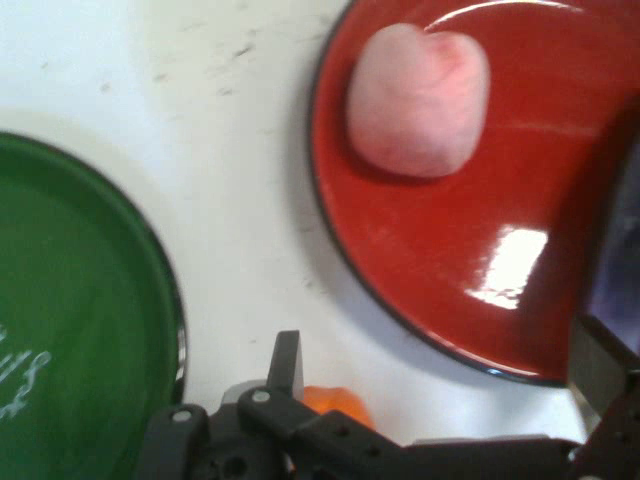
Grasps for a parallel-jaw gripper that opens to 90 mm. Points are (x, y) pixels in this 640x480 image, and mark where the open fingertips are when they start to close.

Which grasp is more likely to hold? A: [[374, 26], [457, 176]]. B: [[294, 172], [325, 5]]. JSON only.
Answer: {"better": "A", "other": "misses"}

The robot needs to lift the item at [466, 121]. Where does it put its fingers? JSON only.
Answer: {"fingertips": [[327, 86], [505, 121]]}

